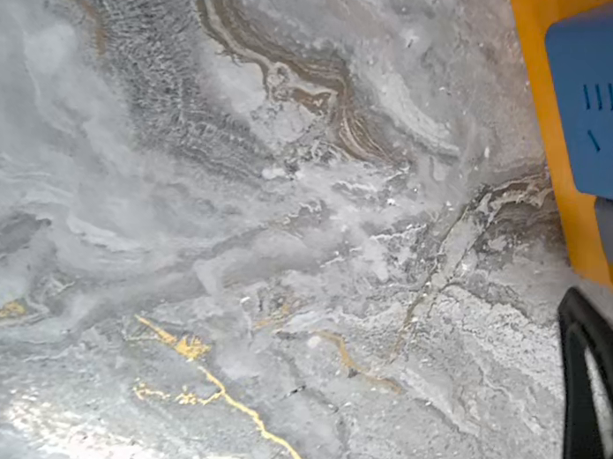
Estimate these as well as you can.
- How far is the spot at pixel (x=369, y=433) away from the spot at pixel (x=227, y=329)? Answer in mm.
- 73 millimetres
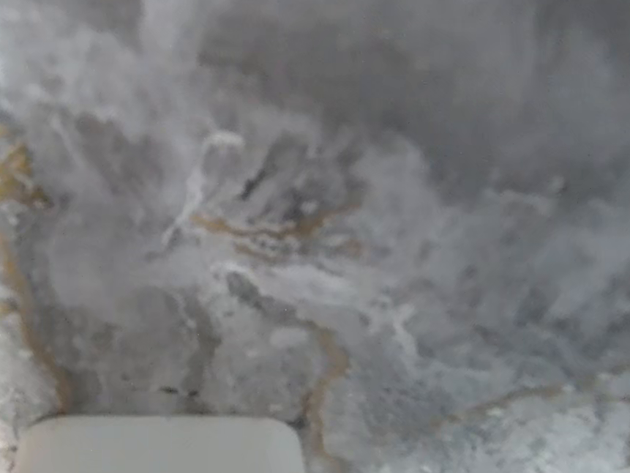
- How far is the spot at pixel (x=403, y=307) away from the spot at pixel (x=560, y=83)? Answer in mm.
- 29 millimetres
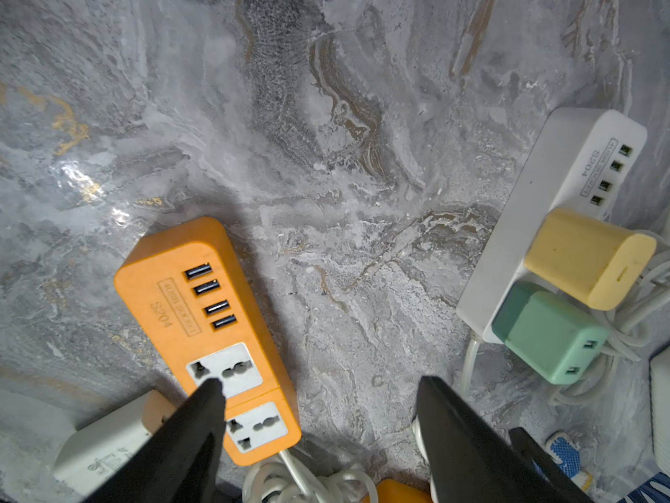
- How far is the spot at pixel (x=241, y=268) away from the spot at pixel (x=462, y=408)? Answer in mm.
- 136 millimetres
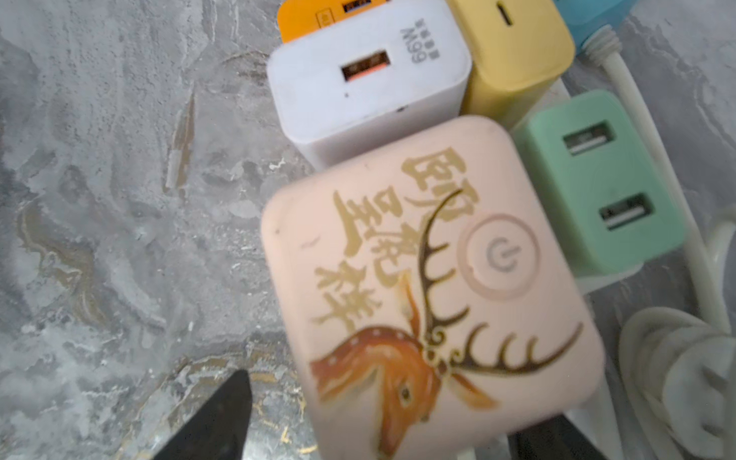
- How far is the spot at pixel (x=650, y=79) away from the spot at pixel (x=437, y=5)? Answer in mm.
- 137 millimetres
